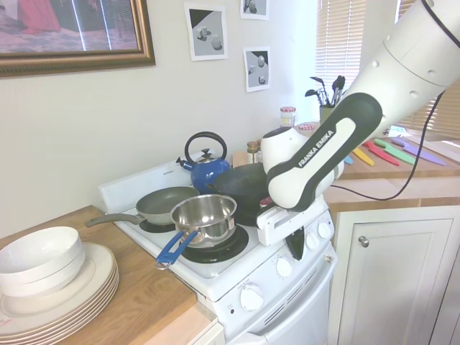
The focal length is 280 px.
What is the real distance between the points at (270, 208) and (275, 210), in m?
0.014
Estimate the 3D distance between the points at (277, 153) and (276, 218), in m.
0.155
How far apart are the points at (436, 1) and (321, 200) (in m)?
0.478
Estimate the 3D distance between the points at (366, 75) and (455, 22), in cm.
10.6
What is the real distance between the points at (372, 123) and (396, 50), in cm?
9.4
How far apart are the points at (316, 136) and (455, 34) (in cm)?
19.9
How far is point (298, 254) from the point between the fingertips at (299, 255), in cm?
2.3
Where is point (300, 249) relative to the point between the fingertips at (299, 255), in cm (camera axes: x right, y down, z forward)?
-0.3, -2.1, -2.0
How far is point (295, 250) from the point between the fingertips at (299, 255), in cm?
3.0
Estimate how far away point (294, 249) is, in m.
0.735
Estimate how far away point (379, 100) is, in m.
0.386
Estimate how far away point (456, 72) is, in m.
0.351
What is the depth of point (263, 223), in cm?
64.5
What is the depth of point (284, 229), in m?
0.676
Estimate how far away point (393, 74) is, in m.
0.374
